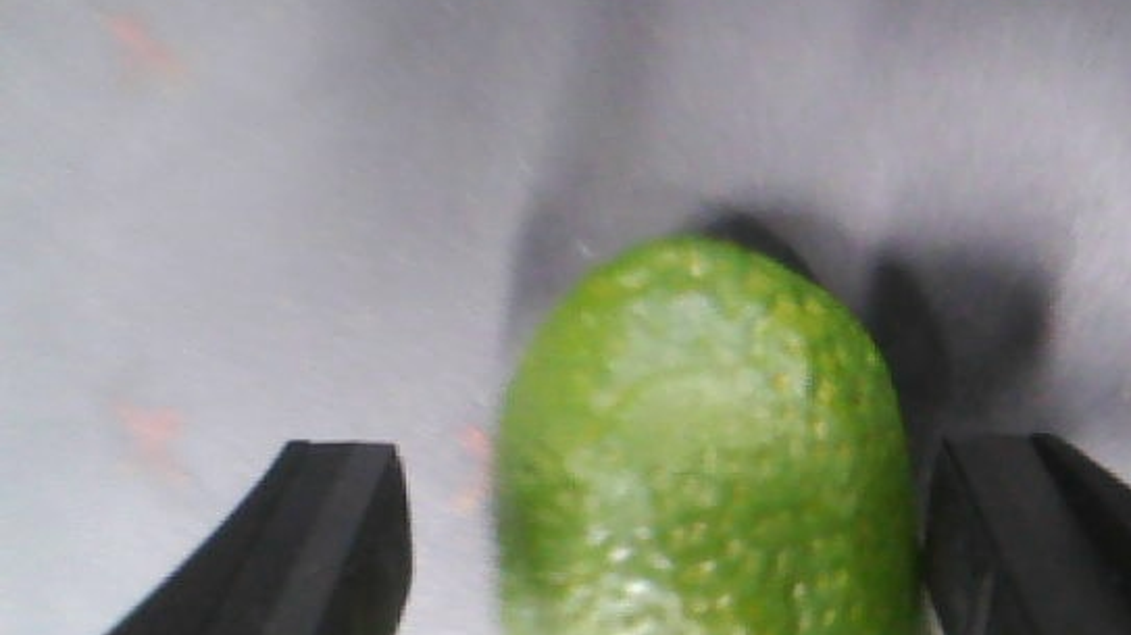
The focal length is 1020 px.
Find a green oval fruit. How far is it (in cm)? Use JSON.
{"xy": [705, 490], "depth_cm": 10.3}
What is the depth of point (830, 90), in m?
0.14
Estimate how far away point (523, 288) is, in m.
0.15
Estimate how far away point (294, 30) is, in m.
0.14
